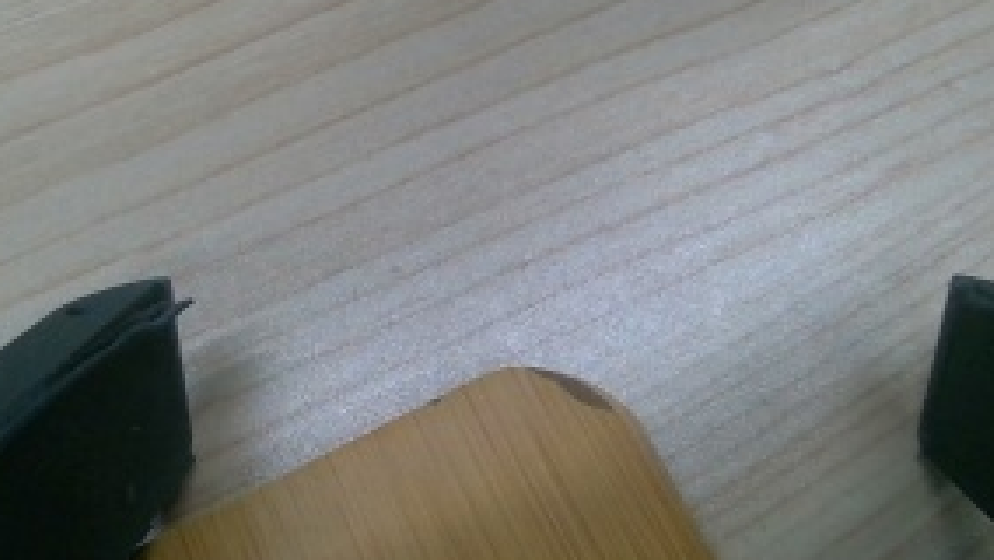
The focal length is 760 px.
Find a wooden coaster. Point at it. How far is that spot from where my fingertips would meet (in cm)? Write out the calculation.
Where the fingertips would meet: at (537, 313), depth ~ 11.4 cm
Wooden coaster: at (474, 551), depth ~ 8.3 cm
Ahead = object depth - fingertip depth = 8.3 - 11.4 = -3.1 cm
Right of the fingertips ~ -0.9 cm
Down from the fingertips ~ 2.4 cm
Total distance = sqrt(ahead**2 + right**2 + down**2) = sqrt((-3.1)**2 + (-0.9)**2 + 2.4**2) = 4.0 cm
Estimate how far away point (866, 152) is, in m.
0.113
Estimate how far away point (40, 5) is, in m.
0.124
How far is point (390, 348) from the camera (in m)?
0.102
